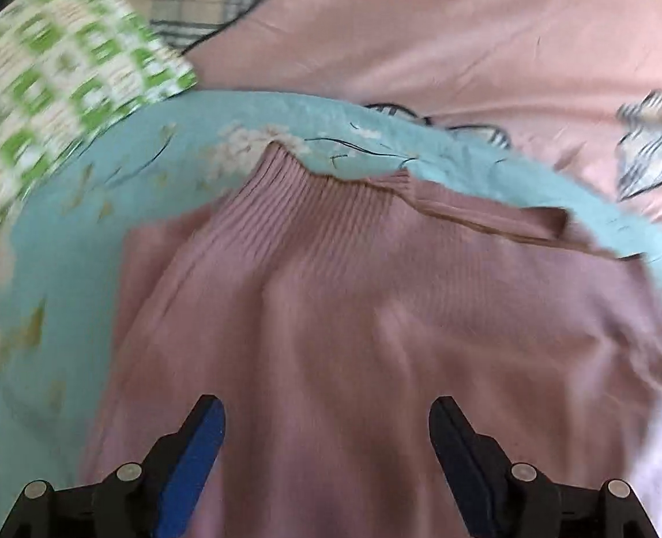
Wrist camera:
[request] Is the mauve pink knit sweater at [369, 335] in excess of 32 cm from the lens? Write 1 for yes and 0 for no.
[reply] 0
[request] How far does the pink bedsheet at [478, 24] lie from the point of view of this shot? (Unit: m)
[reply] approximately 0.254 m
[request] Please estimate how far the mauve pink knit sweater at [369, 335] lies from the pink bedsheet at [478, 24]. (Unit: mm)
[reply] approximately 302 mm
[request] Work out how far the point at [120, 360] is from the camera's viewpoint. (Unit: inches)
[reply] approximately 5.3 in
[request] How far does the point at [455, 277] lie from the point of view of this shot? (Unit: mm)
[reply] approximately 213 mm
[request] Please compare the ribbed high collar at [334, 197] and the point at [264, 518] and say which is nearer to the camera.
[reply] the point at [264, 518]
